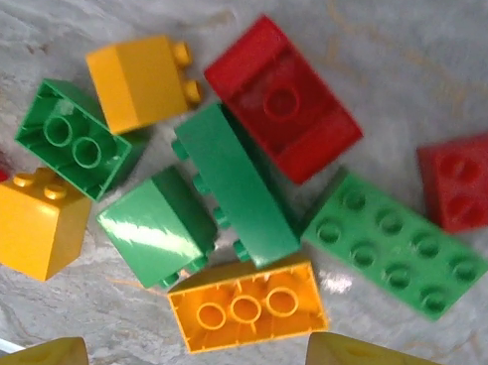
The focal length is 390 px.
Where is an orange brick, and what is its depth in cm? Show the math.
Location: (244, 307)
Edges: (175, 314), (317, 290)
Apparent size = √((317 - 175)² + (314 - 290)²) = 144 px
Real size ≈ 6.3 cm
Depth = focal length × real size / apparent size = 390 × 6.3 / 144 = 17.1 cm
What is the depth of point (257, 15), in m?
0.16
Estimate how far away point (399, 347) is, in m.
0.18
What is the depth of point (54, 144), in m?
0.17
